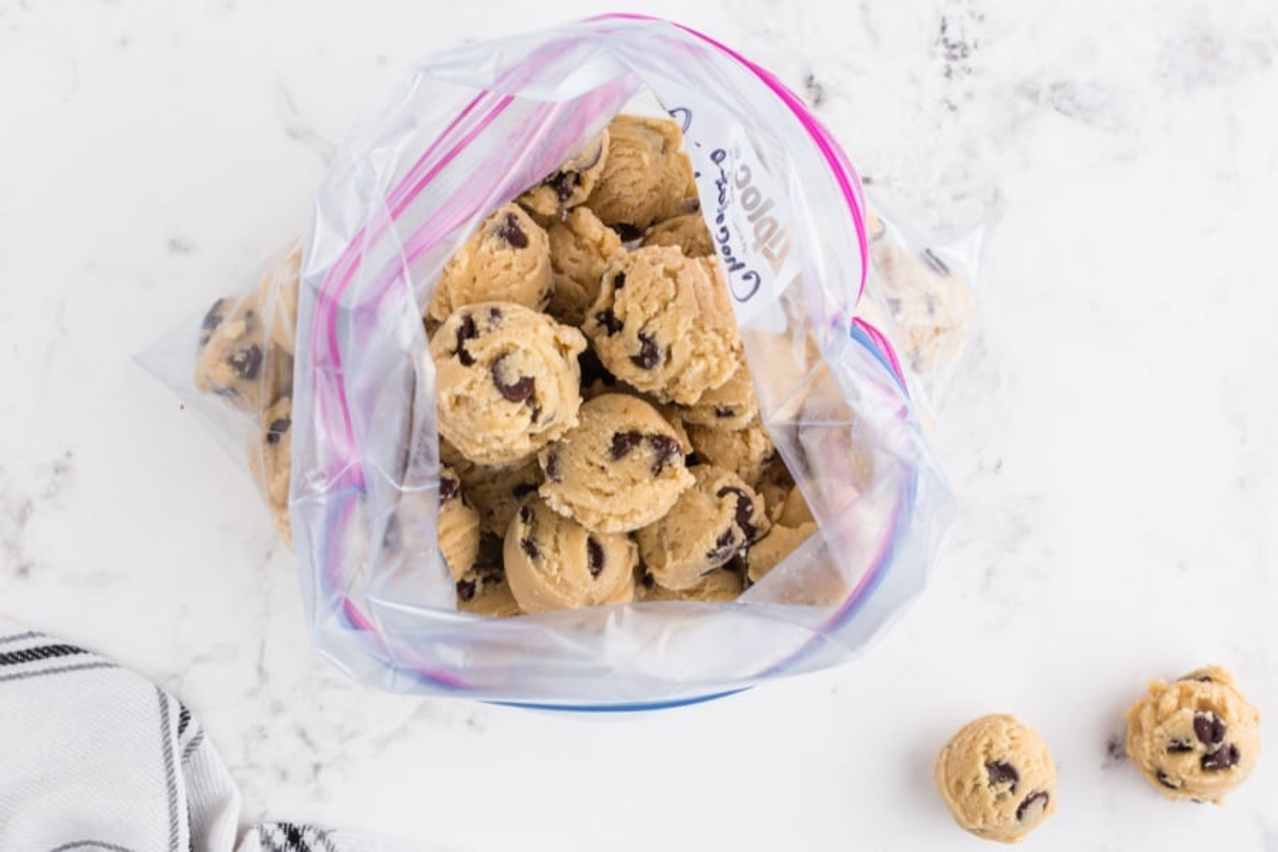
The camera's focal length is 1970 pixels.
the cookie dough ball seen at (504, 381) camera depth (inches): 19.7
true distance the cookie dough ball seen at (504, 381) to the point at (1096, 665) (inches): 9.8
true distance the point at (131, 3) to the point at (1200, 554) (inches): 15.1
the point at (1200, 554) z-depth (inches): 25.5
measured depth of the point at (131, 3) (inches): 23.8
